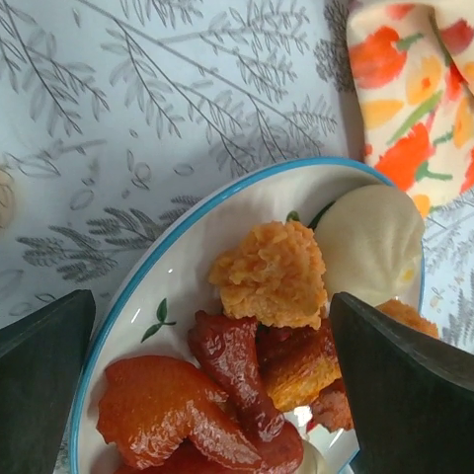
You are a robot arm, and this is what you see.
If the gripper's lateral error is its position minus the pale round ball @ (369, 242)'s, with leftward positive in the camera view, is that error negative or positive?
=> positive
If the camera had to face the pale round ball @ (369, 242) squarely, which way would it rotate, left or right?
=> right
